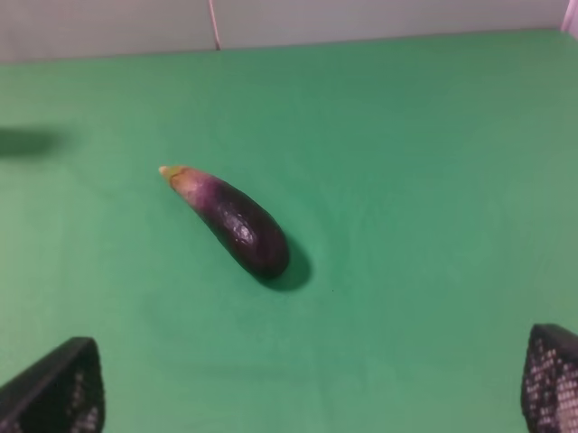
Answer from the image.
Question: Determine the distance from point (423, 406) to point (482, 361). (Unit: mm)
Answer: Roughly 55 millimetres.

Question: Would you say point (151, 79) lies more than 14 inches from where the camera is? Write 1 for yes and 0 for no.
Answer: 1

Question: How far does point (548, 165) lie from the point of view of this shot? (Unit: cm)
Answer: 52.0 centimetres or so.

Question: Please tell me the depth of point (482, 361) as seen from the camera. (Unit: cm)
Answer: About 38.4 centimetres.

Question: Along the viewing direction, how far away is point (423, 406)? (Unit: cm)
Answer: The depth is 36.5 centimetres.

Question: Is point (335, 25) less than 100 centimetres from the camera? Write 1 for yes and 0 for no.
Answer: 1

